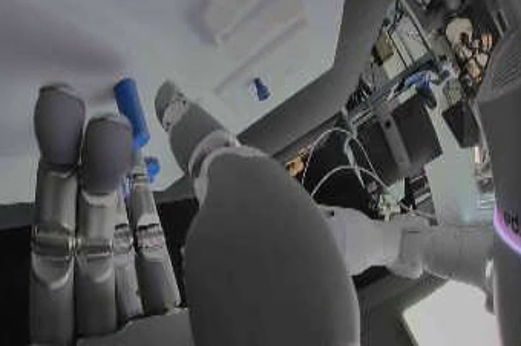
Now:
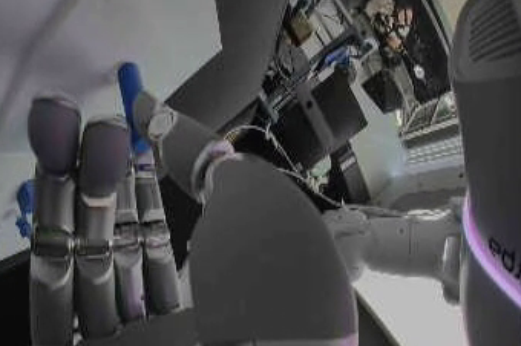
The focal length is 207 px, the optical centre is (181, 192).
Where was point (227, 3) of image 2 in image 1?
[341, 40]
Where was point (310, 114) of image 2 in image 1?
[387, 134]
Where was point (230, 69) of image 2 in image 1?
[331, 81]
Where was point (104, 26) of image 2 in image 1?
[291, 46]
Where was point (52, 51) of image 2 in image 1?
[271, 51]
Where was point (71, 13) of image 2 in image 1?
[284, 36]
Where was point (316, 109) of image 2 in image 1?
[394, 130]
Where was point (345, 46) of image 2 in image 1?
[425, 70]
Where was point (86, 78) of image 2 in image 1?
[272, 70]
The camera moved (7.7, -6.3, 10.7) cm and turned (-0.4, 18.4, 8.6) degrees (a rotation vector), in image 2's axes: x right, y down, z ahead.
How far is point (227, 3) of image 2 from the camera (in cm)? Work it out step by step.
Same point in image 1: (341, 40)
Lens distortion: too large to triangulate
Depth ~ 14.6 cm
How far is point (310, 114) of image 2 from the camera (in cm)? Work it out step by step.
Same point in image 1: (387, 134)
Lens distortion: too large to triangulate
Depth ~ 97.9 cm
